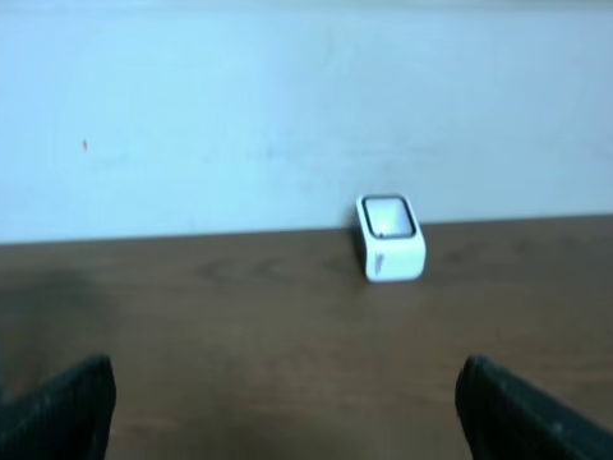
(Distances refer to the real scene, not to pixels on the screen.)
I want to know how far the spot at pixel [409, 133] is from the spot at pixel [77, 211]. Tell me briefly.
=> It comes to 544 millimeters.
what is distance of the spot at pixel [327, 341] to the camera
Tell me briefly.
=> Approximately 524 millimeters.
Am I right that the spot at pixel [263, 366] is closer to the camera than the spot at pixel [462, 237], or not? True or false?
=> True
Tell me the distance from the viewpoint to the spot at pixel [538, 73]. Tell me briefly.
=> The camera is 636 millimeters from the spot at pixel [538, 73].
The spot at pixel [287, 199] is how far from the camera? Tell me briefly.
=> About 692 millimeters from the camera.
The spot at pixel [327, 341] is how far from the spot at pixel [287, 199]? Tell me briefly.
=> Around 260 millimeters.
the spot at pixel [409, 133] further than 300 millimeters from cam
True or false?
=> True
